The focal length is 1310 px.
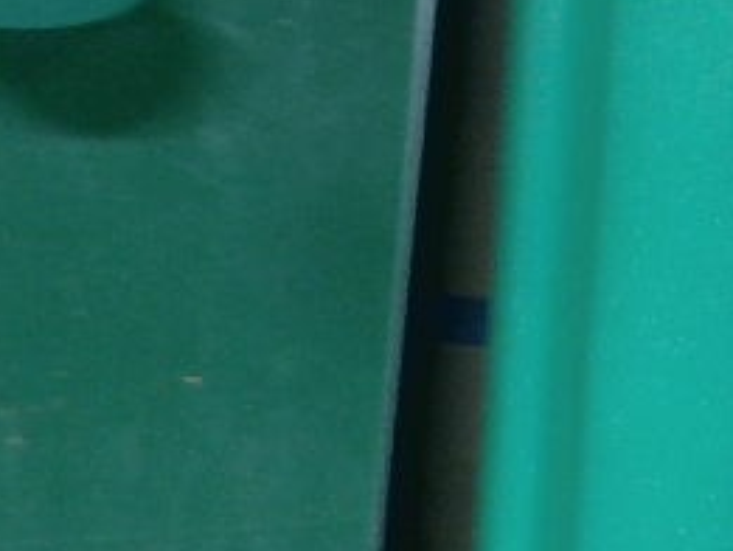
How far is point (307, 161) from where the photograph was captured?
0.652ft

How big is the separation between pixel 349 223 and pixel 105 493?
5.7cm

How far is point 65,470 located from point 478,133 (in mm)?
111

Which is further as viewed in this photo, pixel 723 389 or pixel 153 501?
pixel 723 389

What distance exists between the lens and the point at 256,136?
19.9cm

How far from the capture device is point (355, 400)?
0.199 m

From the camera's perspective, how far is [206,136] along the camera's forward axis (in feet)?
0.656

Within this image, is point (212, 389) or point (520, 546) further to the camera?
point (520, 546)

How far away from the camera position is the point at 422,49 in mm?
199

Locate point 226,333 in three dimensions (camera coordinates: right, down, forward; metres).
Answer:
(-0.022, 0.009, 0.200)

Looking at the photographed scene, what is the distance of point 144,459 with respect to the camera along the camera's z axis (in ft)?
0.661

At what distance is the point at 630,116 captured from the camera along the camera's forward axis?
0.868 ft

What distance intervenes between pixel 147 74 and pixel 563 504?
124mm

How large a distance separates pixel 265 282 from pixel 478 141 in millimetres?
81

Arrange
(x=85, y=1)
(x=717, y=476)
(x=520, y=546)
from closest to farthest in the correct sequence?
(x=85, y=1)
(x=520, y=546)
(x=717, y=476)

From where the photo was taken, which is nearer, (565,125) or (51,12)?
(51,12)

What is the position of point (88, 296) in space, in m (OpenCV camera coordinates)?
(-0.043, 0.003, 0.201)

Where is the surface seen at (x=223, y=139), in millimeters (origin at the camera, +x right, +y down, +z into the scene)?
(-22, -21, 200)

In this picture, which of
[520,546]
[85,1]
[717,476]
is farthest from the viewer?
[717,476]

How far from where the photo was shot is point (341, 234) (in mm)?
199

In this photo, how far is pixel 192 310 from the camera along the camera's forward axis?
0.200m

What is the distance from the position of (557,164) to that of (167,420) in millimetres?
91

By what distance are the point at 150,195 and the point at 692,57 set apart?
11.9 cm
